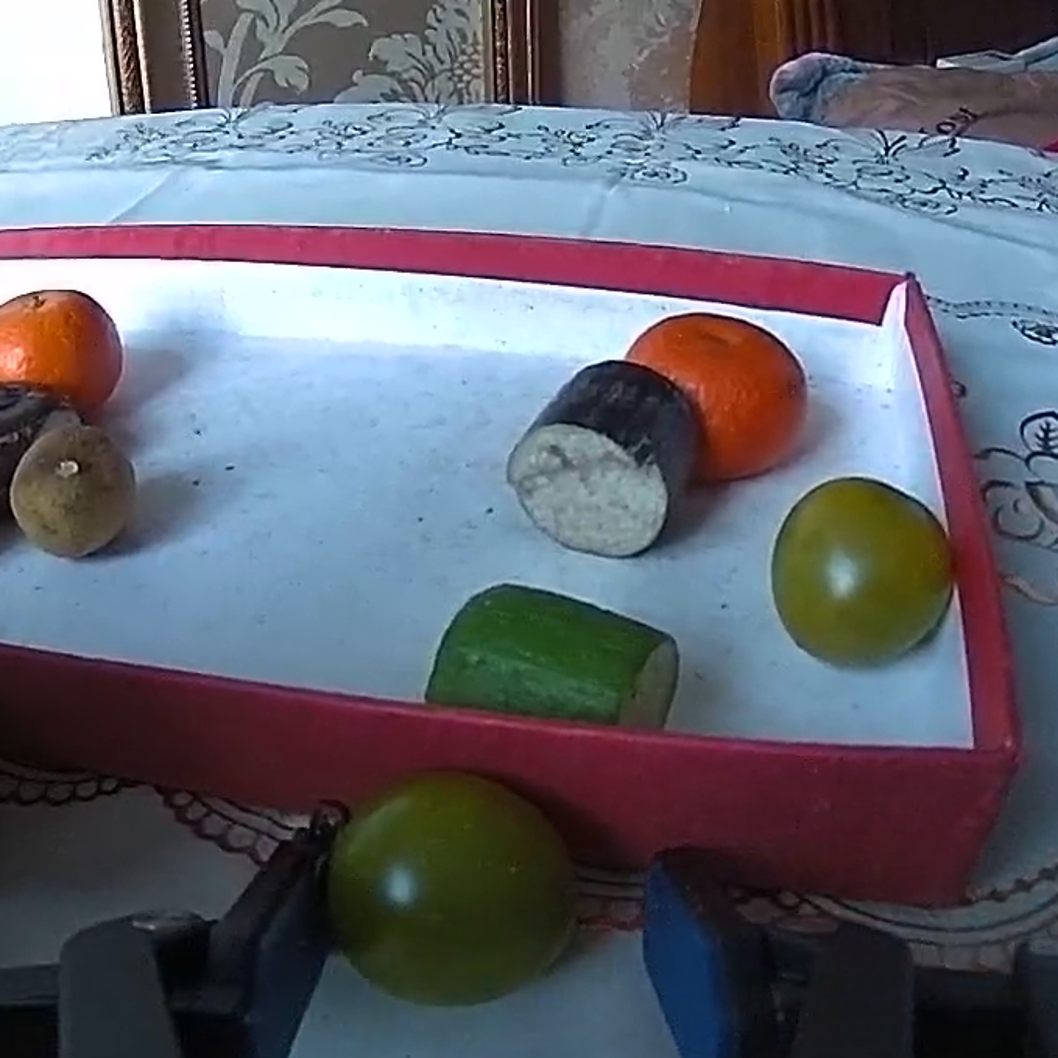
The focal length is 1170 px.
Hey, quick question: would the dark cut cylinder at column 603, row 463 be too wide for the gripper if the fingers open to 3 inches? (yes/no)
no
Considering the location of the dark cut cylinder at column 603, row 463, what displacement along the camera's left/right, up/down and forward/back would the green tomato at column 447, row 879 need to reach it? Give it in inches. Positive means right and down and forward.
1.1, -2.4, 3.3
